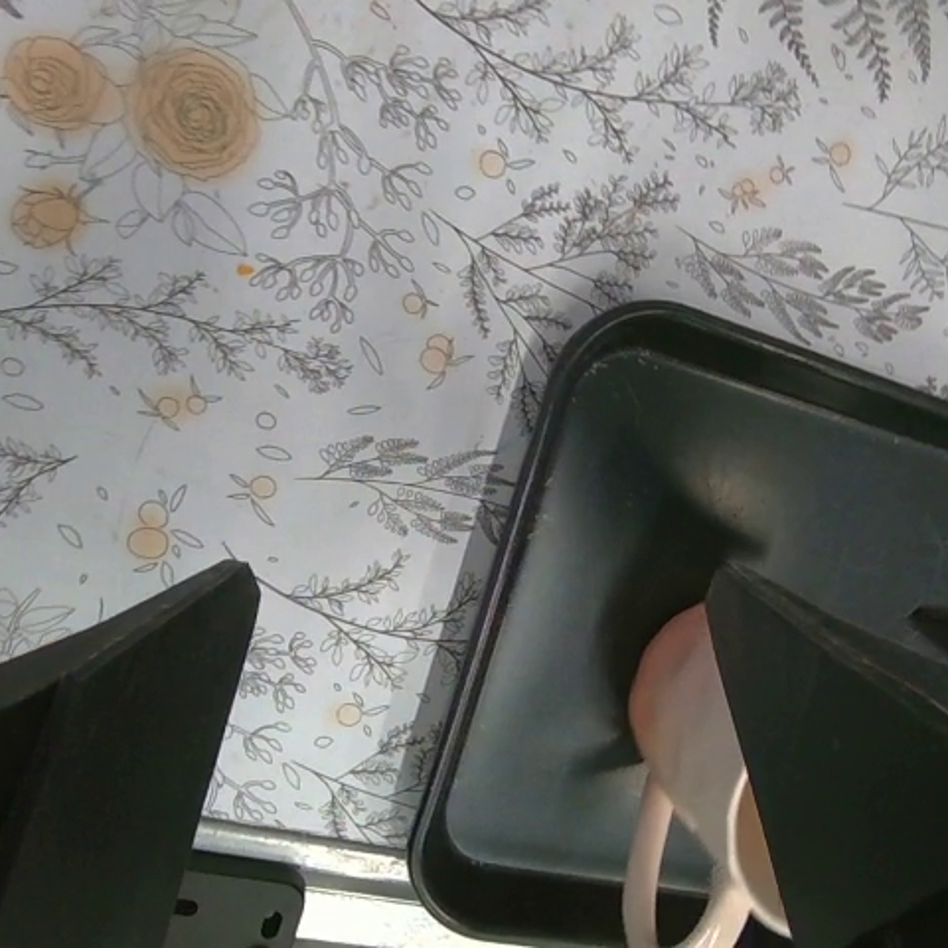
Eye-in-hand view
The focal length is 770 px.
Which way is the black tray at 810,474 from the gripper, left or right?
For the black tray at 810,474, it's right.
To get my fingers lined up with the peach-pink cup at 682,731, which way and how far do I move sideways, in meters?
Probably 0.064 m right.
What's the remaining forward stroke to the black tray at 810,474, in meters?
0.117 m more.
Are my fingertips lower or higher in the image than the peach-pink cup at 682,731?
The fingertips are higher in the image.
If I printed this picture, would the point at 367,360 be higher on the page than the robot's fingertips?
Yes.
